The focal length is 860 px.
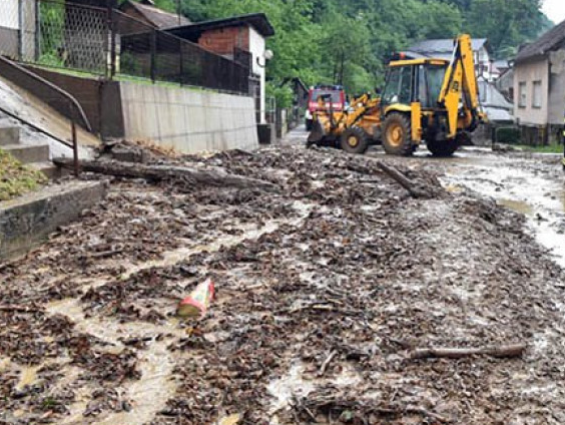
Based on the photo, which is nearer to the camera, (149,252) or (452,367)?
(452,367)

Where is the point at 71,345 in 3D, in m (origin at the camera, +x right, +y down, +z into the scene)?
(-1.24, 0.78, 5.11)

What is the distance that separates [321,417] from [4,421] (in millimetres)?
1475

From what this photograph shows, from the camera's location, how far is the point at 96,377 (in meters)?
4.62

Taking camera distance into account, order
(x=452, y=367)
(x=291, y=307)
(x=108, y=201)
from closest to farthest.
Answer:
(x=452, y=367), (x=291, y=307), (x=108, y=201)

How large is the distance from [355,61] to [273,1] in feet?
31.6

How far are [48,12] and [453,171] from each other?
9745 mm

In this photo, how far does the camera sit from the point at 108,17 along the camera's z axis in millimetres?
14811

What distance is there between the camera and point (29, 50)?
16954mm

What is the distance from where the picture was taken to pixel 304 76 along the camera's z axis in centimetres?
5686

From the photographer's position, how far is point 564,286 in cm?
722

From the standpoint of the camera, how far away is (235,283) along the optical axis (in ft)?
21.7

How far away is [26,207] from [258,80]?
34.5 metres

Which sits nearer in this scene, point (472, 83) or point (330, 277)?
point (330, 277)

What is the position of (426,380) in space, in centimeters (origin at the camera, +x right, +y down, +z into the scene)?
(75, 87, 444)

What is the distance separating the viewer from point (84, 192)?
8966 mm

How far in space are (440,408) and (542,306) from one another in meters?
2.58

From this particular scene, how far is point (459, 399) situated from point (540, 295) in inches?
111

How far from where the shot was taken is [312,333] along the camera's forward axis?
17.2ft

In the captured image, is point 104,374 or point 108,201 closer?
point 104,374

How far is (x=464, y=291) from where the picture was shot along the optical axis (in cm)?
638

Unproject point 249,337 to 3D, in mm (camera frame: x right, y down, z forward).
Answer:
(-196, 753, 5205)

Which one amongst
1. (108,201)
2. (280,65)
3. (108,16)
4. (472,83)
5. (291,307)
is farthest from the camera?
(280,65)
